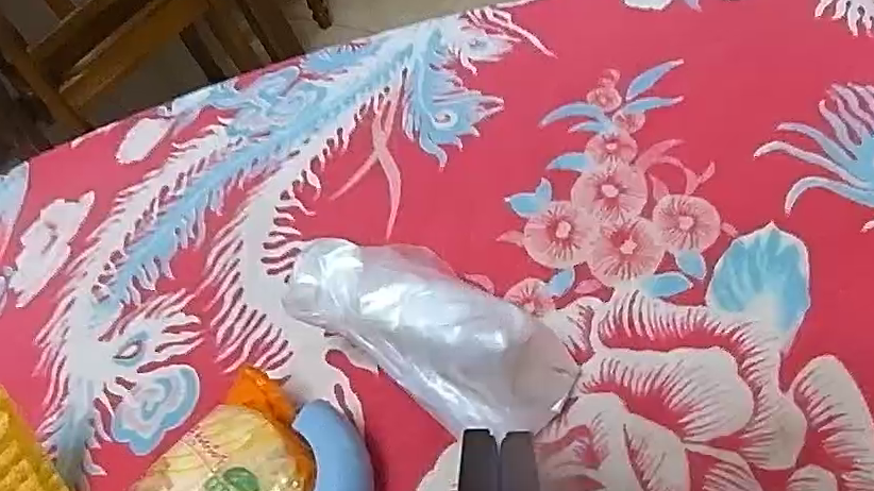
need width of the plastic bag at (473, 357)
3.1 centimeters

